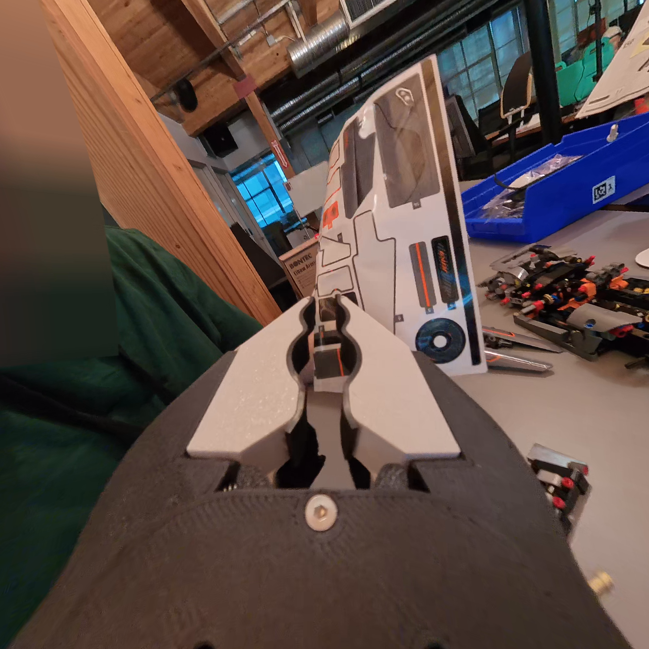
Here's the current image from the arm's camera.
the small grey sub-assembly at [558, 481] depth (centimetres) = 18.7
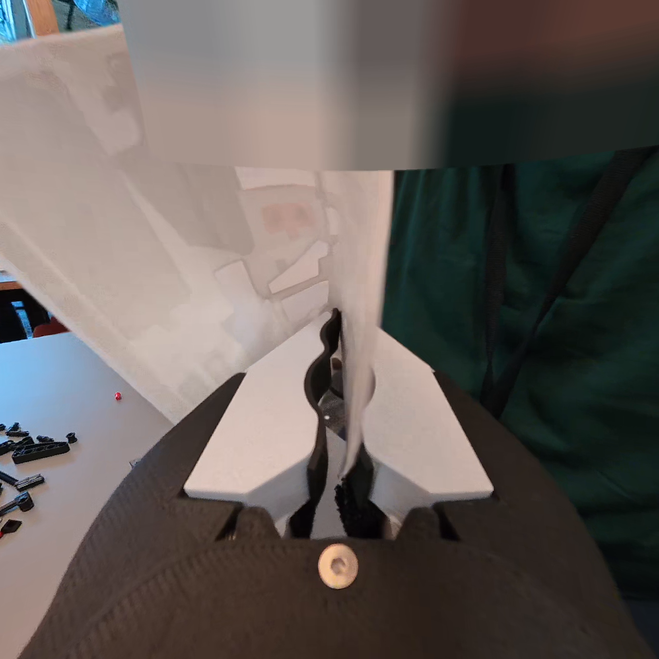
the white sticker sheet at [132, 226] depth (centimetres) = 12.8
